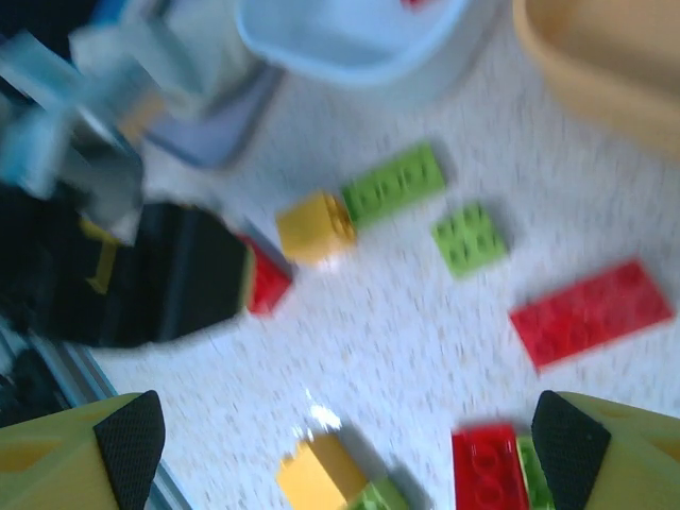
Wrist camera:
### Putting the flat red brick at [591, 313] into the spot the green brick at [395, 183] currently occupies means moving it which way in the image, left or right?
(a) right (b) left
(b)

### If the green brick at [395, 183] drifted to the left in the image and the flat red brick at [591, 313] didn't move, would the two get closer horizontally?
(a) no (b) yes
(a)

